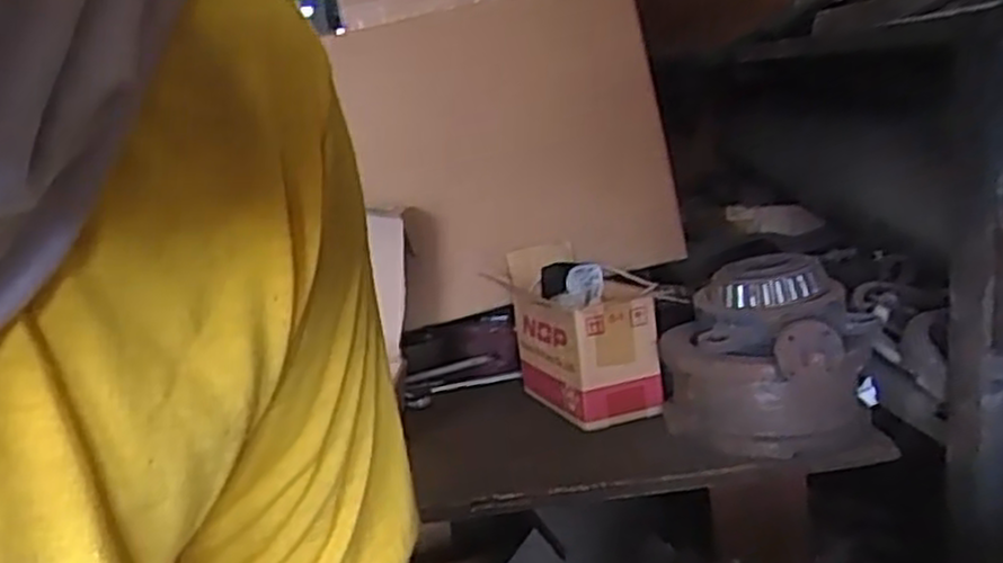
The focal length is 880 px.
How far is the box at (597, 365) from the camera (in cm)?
110.1
